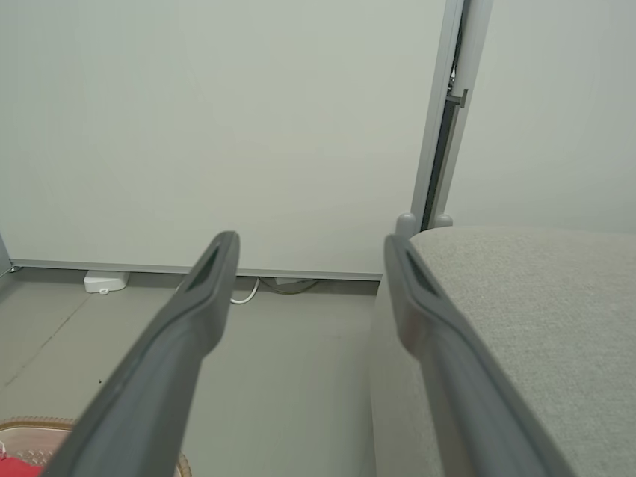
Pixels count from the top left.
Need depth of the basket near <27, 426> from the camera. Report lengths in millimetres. About 425 millimetres.
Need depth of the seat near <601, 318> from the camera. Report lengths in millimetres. About 313 millimetres.
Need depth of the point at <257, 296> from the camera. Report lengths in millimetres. About 897 millimetres.
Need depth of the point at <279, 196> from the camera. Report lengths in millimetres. About 766 millimetres.
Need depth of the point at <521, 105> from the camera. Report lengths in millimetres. About 665 millimetres.
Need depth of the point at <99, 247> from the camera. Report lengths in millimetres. About 834 millimetres.
